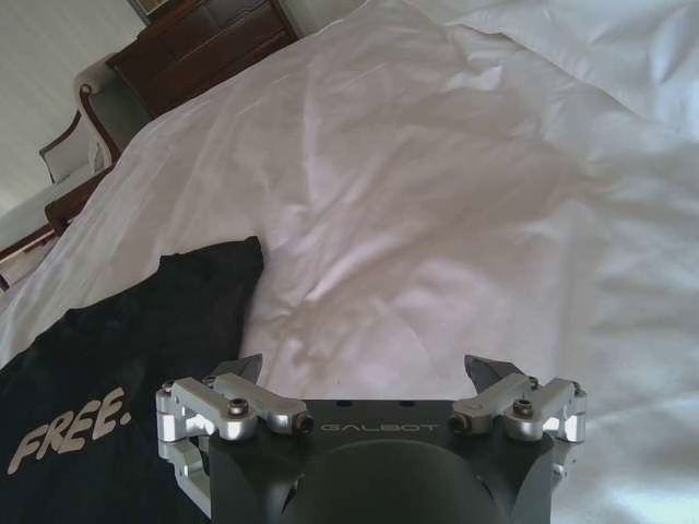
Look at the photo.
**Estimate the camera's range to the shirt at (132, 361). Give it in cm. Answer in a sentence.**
From the lens, the shirt at (132, 361) is about 47.4 cm away.

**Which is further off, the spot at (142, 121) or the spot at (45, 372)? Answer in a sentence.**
Of the spot at (142, 121) and the spot at (45, 372), the one farther from the camera is the spot at (142, 121).

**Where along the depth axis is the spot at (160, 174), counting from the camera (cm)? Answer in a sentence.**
From where the picture was taken, the spot at (160, 174) is about 95.0 cm away.

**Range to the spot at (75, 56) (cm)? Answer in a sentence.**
In this image, the depth of the spot at (75, 56) is roughly 310.8 cm.

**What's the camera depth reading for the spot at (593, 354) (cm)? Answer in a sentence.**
The camera sees the spot at (593, 354) at a depth of 23.7 cm.

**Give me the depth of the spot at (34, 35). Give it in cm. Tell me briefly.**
The depth of the spot at (34, 35) is 301.2 cm.

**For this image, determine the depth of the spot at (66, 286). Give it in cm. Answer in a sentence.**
The distance between the lens and the spot at (66, 286) is 76.6 cm.

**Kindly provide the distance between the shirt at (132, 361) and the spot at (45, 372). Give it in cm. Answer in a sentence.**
The straight-line distance between the shirt at (132, 361) and the spot at (45, 372) is 16.4 cm.

